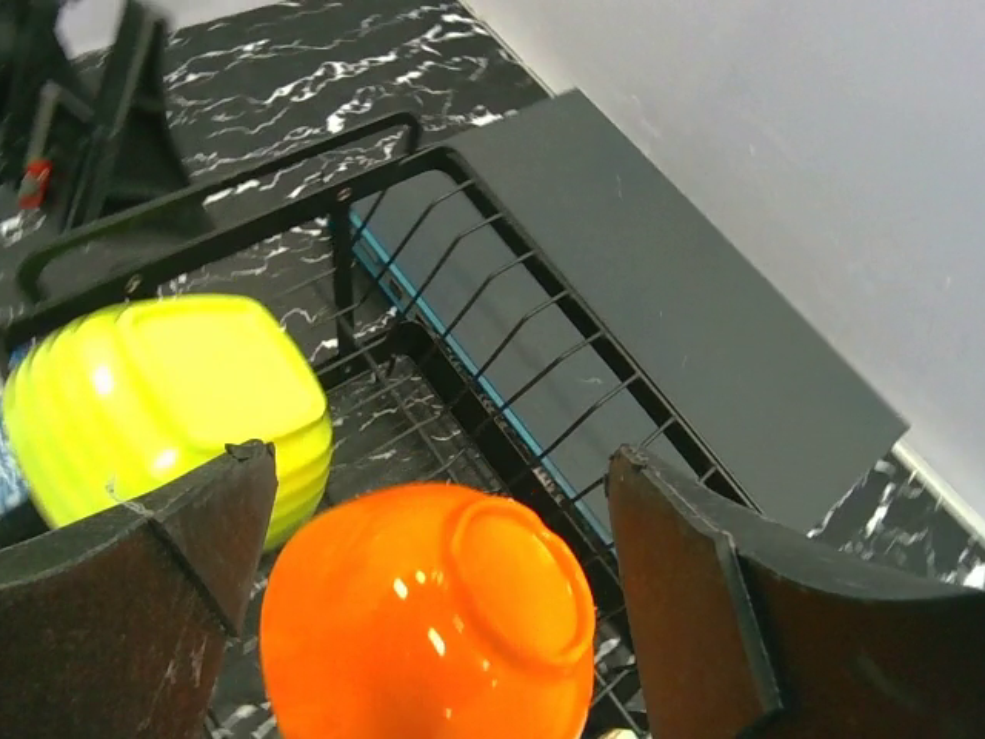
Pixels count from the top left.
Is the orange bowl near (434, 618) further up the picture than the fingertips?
No.
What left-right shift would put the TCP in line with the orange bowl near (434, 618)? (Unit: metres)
The side offset from the fingertips to the orange bowl near (434, 618) works out to 0.002 metres left.
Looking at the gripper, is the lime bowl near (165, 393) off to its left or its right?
In this image, the lime bowl near (165, 393) sits on the gripper's left.
